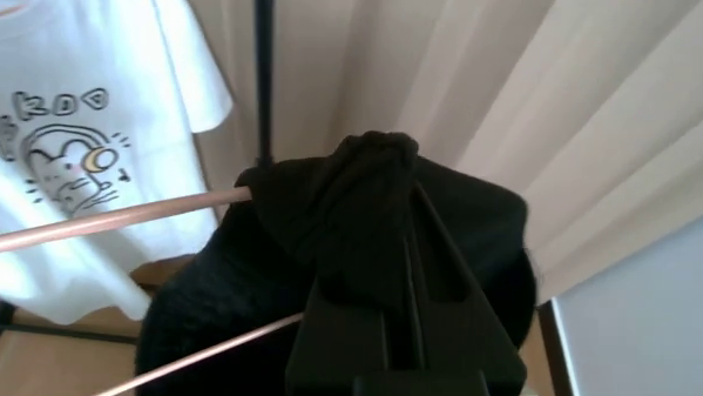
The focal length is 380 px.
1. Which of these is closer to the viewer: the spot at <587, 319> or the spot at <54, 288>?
The spot at <54, 288>
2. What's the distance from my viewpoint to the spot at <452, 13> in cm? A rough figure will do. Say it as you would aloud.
Fifty-two centimetres
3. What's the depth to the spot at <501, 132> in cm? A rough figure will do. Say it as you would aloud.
Seventy-two centimetres
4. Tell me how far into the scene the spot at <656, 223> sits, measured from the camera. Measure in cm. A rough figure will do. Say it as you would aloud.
Eighty-six centimetres
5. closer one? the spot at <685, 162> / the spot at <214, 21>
The spot at <214, 21>
